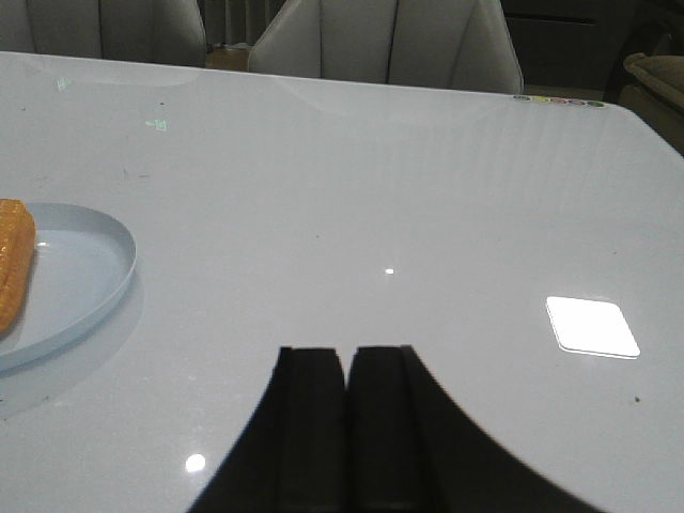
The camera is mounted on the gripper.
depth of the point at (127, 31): 42.6 in
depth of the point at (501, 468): 2.9 in
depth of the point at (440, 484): 2.7 in
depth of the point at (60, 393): 11.8 in
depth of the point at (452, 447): 3.0 in
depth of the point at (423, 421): 3.3 in
